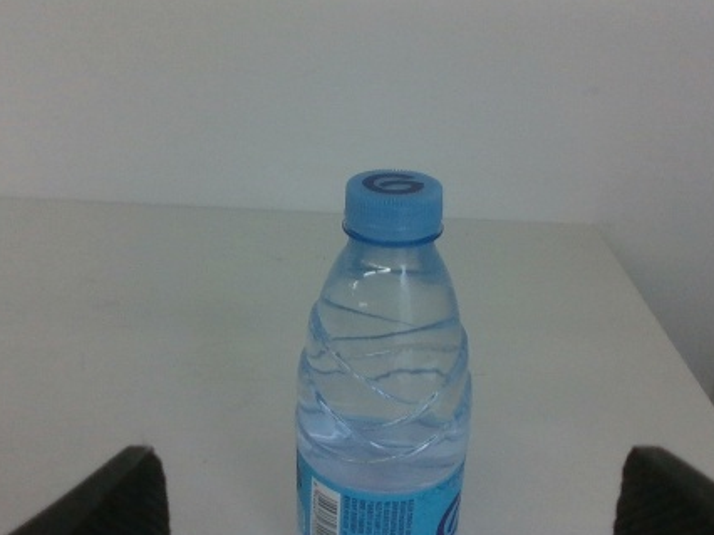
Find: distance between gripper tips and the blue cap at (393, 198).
~5.0 in
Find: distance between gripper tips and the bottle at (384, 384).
~4.9 in
